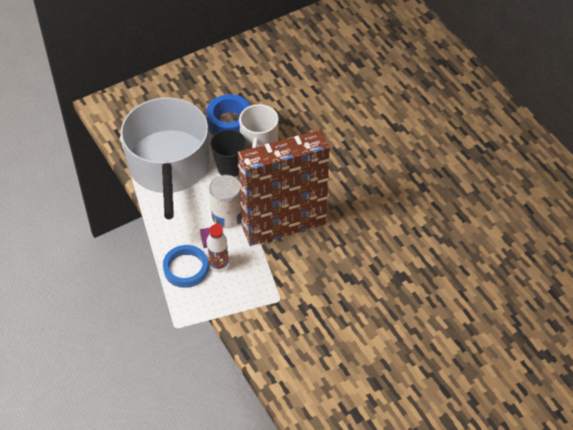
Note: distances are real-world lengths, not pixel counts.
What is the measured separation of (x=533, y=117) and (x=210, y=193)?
84.8cm

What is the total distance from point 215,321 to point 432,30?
104.3 cm

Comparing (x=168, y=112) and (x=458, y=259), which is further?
(x=168, y=112)

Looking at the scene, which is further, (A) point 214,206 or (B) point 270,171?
(A) point 214,206

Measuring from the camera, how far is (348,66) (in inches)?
108.89

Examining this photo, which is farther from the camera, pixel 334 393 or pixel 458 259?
pixel 458 259

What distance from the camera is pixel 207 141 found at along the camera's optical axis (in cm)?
250.2

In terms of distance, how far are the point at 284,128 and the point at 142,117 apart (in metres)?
0.346

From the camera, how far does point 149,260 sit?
3243 mm

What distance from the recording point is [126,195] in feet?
10.575

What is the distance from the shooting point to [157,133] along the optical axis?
8.611 ft

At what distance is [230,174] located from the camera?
2.532 m

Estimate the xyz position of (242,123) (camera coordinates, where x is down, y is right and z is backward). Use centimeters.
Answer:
(-21.8, -10.5, -255.4)

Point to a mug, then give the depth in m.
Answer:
(259,124), 2.601 m

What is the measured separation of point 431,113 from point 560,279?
1.795 ft

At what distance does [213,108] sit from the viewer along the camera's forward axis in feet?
8.578

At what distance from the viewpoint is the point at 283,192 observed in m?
2.313

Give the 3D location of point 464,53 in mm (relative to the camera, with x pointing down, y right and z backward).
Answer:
(-420, 462, -2795)
